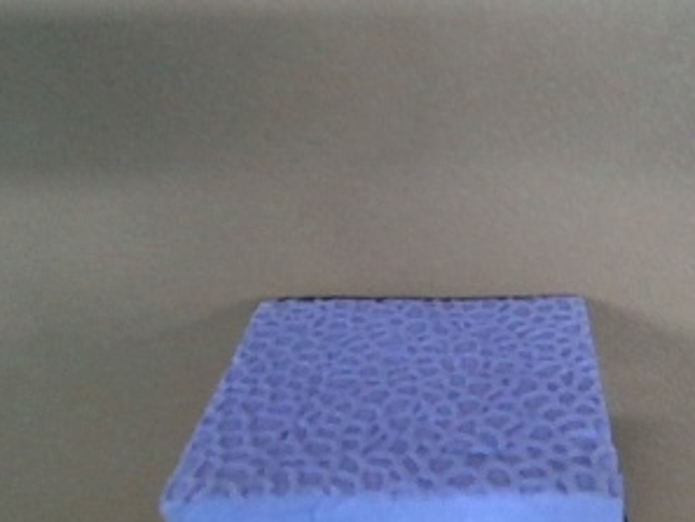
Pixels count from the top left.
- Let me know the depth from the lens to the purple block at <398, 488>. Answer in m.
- 0.115m
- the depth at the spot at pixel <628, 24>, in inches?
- 5.6in
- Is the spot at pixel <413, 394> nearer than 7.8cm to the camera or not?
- No
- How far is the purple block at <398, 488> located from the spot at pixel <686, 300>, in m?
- 0.073m
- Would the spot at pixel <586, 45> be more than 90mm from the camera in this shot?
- Yes
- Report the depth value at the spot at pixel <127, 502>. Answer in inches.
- 7.6in
